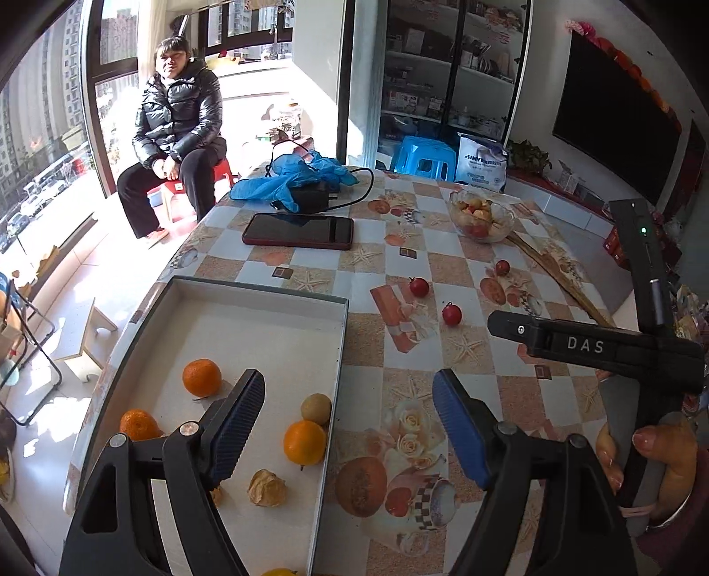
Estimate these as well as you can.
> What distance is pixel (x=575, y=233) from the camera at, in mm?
Approximately 1672 millimetres.
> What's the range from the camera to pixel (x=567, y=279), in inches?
Approximately 14.3 inches.
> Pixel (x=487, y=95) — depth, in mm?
Approximately 1271 millimetres.
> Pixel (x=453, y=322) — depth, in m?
Approximately 0.288 metres.
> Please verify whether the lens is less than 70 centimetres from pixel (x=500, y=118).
No.
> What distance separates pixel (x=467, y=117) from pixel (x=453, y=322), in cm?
Approximately 185.1 centimetres.
